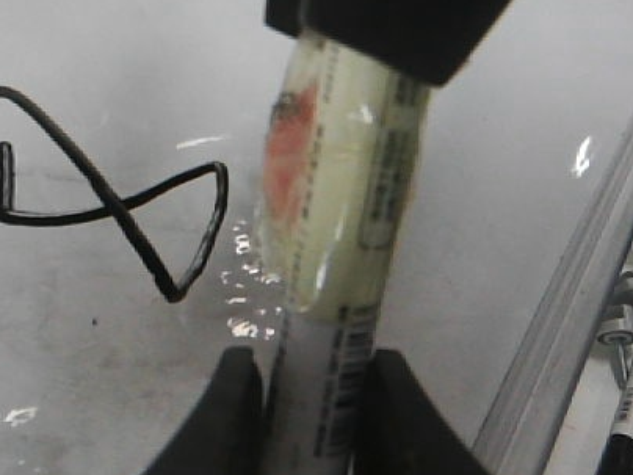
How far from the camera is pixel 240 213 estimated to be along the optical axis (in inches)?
7.74

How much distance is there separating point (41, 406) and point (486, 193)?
0.159 metres

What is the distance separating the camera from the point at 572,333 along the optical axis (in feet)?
0.834

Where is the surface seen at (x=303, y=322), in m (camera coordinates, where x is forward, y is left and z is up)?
(0.097, 0.002, -0.011)

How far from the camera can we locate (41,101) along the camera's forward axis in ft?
0.590

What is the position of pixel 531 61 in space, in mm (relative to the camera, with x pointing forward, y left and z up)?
(312, -88, 71)

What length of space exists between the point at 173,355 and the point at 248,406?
83 mm

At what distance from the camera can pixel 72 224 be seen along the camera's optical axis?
173 mm

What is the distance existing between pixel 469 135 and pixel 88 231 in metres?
0.142

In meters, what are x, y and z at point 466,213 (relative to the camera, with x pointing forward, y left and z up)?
(0.248, -0.048, 0.008)

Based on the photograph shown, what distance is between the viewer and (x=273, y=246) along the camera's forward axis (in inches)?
3.98

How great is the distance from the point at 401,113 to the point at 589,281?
20.4 cm

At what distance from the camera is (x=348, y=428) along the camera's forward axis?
105mm

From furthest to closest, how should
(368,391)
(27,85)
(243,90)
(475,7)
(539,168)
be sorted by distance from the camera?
(539,168)
(243,90)
(27,85)
(368,391)
(475,7)

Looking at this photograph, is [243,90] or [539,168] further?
[539,168]

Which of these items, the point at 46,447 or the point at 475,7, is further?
the point at 46,447

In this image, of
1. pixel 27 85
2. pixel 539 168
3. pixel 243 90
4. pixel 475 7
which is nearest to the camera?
pixel 475 7

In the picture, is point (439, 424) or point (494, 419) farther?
point (494, 419)

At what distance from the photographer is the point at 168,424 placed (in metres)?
0.168

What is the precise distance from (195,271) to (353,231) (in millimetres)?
98

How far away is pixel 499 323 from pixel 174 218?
10.9 cm

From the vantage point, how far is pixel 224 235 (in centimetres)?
19.2

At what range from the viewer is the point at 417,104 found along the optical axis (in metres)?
0.089
